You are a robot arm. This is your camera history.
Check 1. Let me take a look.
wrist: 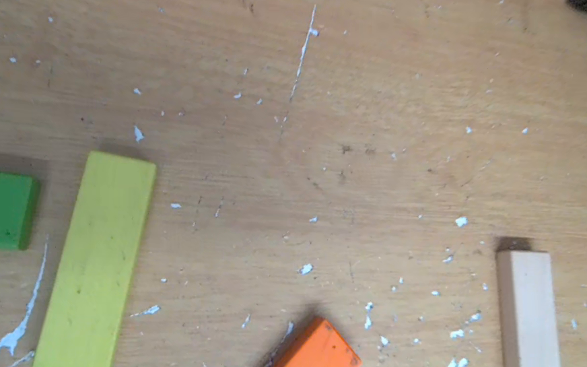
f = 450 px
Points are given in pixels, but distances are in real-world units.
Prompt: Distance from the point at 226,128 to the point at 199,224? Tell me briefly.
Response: Roughly 4.9 cm in a straight line.

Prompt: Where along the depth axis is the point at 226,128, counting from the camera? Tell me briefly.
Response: Its depth is about 24.5 cm.

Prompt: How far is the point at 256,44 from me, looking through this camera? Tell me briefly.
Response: 25.7 cm.

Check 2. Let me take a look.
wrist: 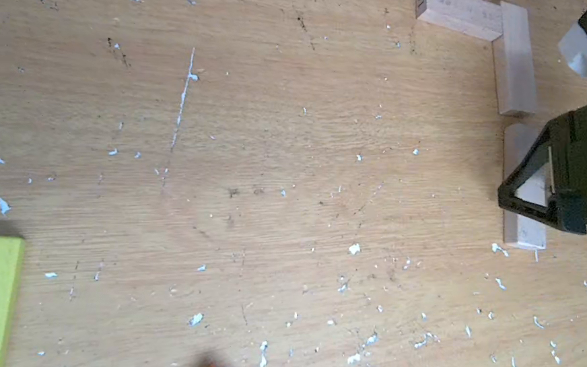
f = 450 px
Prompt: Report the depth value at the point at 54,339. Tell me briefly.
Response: About 23.0 cm from the camera.

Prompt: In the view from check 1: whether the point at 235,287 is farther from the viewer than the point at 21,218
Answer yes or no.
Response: yes

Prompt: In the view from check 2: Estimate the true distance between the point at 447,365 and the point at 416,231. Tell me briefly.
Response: They're about 8.5 cm apart.

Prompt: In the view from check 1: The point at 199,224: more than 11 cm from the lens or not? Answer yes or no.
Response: yes

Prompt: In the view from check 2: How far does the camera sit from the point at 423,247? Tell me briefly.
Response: Its depth is about 31.1 cm.

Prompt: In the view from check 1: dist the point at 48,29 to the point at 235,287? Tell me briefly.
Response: The distance is about 15.0 cm.

